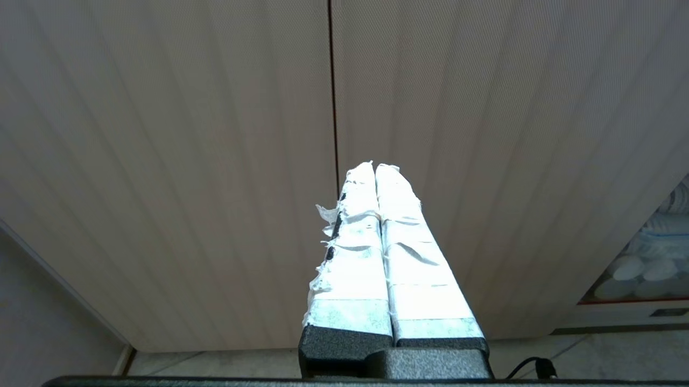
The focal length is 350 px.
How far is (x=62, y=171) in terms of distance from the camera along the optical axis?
0.38m

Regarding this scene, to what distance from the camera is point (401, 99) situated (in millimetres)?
331

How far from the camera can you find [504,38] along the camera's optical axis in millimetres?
295

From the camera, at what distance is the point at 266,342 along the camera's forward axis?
0.70 meters

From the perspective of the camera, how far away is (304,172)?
1.275ft

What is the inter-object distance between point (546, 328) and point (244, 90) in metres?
0.71

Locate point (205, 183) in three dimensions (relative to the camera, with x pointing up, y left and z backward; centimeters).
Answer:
(1.9, 15.9, -39.7)

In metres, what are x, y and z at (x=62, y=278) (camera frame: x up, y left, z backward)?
(-0.131, 0.472, -0.576)

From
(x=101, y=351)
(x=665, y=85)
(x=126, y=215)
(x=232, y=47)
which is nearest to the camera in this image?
(x=232, y=47)

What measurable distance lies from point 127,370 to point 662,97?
0.97m

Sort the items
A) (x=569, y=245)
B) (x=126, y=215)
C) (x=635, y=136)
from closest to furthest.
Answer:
(x=635, y=136) < (x=126, y=215) < (x=569, y=245)

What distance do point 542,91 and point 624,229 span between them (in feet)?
0.94

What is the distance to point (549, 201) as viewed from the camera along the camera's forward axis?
436mm

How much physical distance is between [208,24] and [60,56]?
5.33 inches

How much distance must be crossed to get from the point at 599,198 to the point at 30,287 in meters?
0.82

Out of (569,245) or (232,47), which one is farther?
(569,245)

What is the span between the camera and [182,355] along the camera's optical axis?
74.1 cm

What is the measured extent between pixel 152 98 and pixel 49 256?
0.34 metres

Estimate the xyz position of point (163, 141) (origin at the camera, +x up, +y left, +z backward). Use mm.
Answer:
(60, 188, -357)

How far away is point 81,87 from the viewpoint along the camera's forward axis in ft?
1.03

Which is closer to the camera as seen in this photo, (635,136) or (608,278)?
(635,136)

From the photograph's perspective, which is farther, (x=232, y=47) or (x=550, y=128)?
(x=550, y=128)

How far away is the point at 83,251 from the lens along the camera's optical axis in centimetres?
48.5
